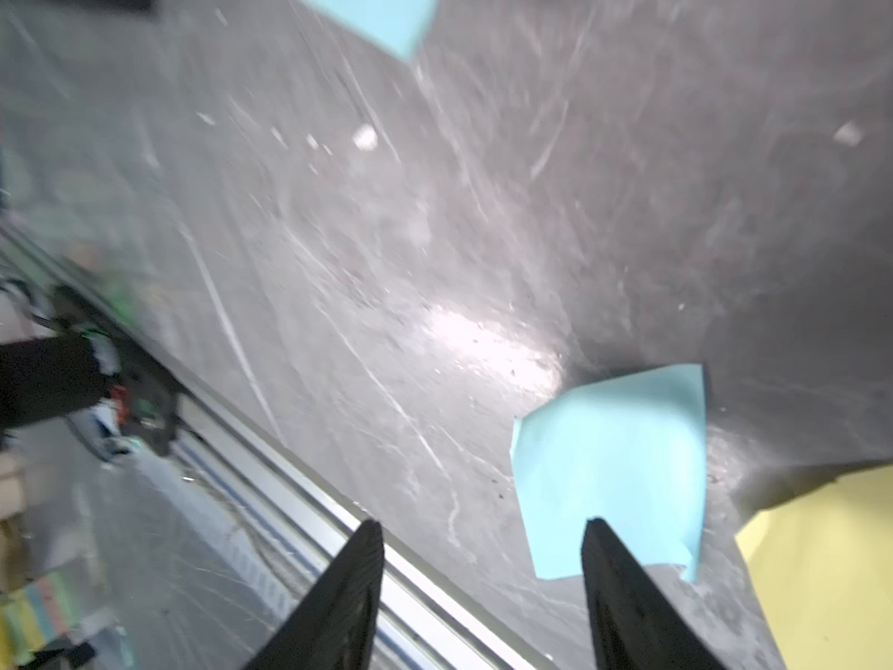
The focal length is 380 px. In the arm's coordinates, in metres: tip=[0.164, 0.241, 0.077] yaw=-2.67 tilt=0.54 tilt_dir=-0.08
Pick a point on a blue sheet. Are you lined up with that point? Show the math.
Blue sheet: pixel (609, 450)
Going straight down, the gripper lands at: (545, 435)
Error right in the picture ≈ 0.023 m
Error up in the picture ≈ -0.002 m
Picture right, in the arm's axes = (cos(yaw), sin(yaw)) = (cos(-2.67), sin(-2.67)) = (-0.891, -0.454)
Picture up, in the arm's axes = (-sin(yaw), cos(yaw)) = (0.454, -0.891)
Move = error right × picture right + error up × picture up = 0.023 × (-0.891, -0.454) + (-0.002) × (0.454, -0.891) = (-0.021, -0.009) m
Target = tip + move = (0.164, 0.241) + (-0.021, -0.009) = (0.143, 0.232) m
Distance to move = √((-0.021)² + (-0.009)²) = 0.023 m
Lined up (within 0.02 m)? 0.023 ≥ 0.02, so no
